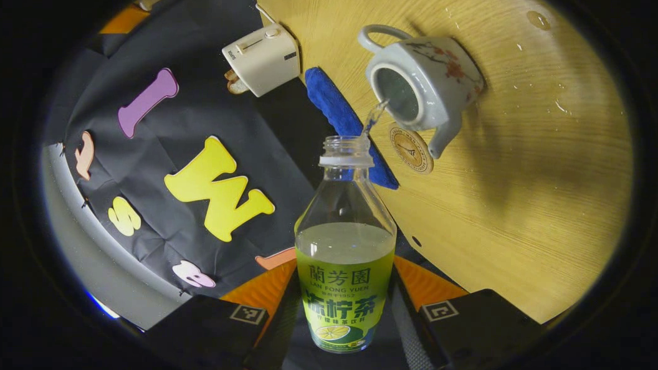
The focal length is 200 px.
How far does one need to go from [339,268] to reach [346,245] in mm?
14

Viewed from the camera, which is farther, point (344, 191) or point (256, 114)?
point (256, 114)

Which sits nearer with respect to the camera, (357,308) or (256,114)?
(357,308)

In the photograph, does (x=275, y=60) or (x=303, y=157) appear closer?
(x=275, y=60)

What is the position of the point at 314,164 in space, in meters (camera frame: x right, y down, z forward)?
(-0.045, -0.072, 0.605)

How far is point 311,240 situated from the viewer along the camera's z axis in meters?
0.096

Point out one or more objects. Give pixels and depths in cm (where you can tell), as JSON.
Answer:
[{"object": "round coaster", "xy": [411, 149]}, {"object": "teapot", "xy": [425, 82]}, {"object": "white toaster", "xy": [260, 59], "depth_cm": 29.8}, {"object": "water bottle", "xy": [344, 247]}, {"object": "blue cloth", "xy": [341, 116], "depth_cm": 40.0}, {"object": "worktop", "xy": [503, 197], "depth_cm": 14.9}]

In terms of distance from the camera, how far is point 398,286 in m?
0.089

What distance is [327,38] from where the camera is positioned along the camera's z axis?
23.3 centimetres

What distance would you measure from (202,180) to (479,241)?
0.750 meters

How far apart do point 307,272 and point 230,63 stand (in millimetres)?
418

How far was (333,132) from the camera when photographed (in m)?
0.585

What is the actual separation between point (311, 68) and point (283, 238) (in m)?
0.614

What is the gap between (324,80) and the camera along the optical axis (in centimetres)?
34.4

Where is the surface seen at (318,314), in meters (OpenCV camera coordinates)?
(-0.008, 0.091, 0.099)

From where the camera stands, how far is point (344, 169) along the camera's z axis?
0.326ft

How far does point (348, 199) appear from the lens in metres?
0.099

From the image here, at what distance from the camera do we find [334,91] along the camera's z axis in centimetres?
35.9
